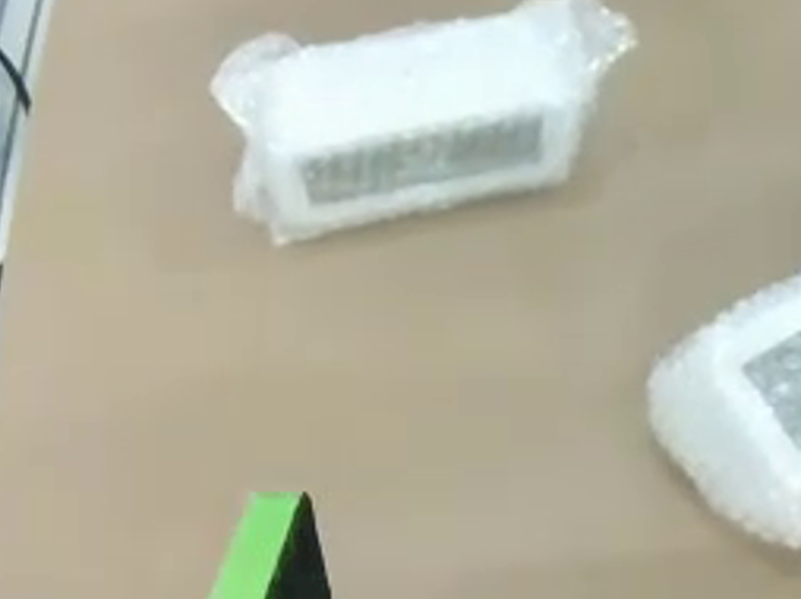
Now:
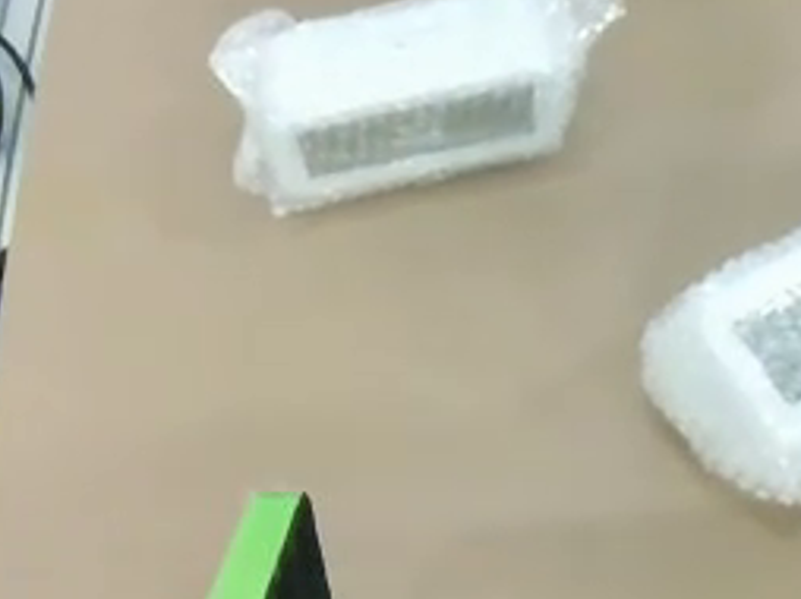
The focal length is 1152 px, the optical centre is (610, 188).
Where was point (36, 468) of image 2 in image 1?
[31, 497]
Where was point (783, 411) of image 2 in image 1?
[792, 455]
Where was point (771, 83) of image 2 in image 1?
[781, 114]
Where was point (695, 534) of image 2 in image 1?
[701, 575]
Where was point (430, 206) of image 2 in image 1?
[434, 236]
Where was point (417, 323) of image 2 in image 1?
[421, 356]
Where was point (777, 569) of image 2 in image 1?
out of view
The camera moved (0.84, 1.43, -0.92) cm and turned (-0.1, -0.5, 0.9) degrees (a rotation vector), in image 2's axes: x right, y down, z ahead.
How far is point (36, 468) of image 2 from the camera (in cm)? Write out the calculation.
Same point in image 1: (31, 497)
Lens distortion: too large to triangulate
Depth by eye ~ 47.0 cm
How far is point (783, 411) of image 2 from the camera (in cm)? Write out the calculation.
Same point in image 1: (792, 455)
Lens distortion: too large to triangulate
Depth by eye ~ 43.1 cm
